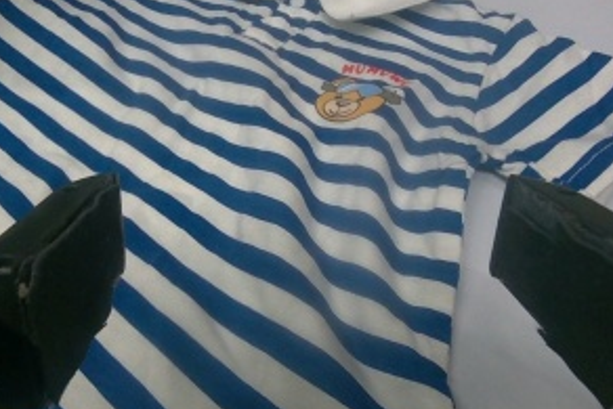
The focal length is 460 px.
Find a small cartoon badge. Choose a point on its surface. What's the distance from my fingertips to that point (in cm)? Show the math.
Where the fingertips would meet: at (297, 200), depth ≈ 11.2 cm
Small cartoon badge: at (357, 97), depth ≈ 20.8 cm
Ahead = object depth - fingertip depth = 20.8 - 11.2 = 9.6 cm
Right of the fingertips ≈ 3.5 cm
Down from the fingertips ≈ -4.1 cm
Total distance = √(ahead² + right² + down²) = √(9.6² + 3.5² + (-4.1)²) = 11.0 cm
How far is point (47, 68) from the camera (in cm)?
23.5
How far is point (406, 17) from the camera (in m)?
0.26
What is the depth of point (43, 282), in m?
0.07
